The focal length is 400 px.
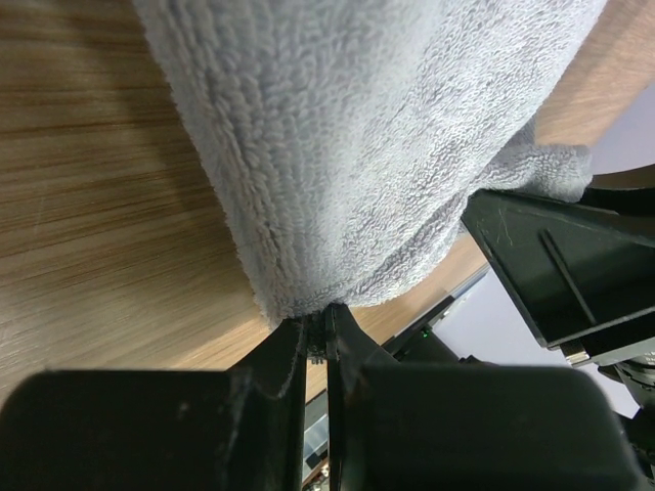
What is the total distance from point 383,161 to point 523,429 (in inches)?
3.30

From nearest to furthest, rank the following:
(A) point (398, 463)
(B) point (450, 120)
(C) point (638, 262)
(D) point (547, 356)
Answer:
(A) point (398, 463) → (B) point (450, 120) → (C) point (638, 262) → (D) point (547, 356)

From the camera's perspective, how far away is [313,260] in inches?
4.20

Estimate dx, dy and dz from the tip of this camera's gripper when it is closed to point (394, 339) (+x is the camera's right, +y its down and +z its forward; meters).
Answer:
(0.082, 0.091, 0.330)

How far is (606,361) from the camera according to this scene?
0.18 m

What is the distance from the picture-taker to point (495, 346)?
2.603 ft

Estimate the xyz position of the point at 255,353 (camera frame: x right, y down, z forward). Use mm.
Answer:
(-16, 22, 85)

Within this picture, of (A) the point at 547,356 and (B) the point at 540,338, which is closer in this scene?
(B) the point at 540,338

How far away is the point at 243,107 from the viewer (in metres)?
0.07

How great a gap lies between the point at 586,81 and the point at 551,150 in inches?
5.61

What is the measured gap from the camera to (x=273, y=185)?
0.08m

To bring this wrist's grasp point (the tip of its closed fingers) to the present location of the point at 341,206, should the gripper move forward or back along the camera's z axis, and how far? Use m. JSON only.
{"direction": "back", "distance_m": 0.048}

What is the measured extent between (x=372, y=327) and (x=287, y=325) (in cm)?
24.4

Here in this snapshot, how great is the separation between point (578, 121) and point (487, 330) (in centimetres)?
54.4

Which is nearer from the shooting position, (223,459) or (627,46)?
(223,459)

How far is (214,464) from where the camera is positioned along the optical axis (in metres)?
0.03

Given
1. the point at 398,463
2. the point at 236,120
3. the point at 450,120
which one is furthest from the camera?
the point at 450,120

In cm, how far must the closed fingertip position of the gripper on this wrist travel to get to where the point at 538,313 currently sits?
10.7

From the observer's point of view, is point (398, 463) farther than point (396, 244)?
No

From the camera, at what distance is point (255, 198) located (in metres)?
0.08

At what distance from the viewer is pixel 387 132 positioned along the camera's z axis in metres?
0.10

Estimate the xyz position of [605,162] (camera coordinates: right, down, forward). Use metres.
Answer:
(0.390, -0.121, 0.560)

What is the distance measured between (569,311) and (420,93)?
0.445 feet

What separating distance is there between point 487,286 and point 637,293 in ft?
2.07

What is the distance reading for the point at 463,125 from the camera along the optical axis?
120 mm

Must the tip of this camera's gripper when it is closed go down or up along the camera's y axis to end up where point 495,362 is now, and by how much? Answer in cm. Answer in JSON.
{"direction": "down", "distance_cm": 21.2}

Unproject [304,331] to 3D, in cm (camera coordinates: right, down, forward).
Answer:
(-0.6, 2.2, 10.6)
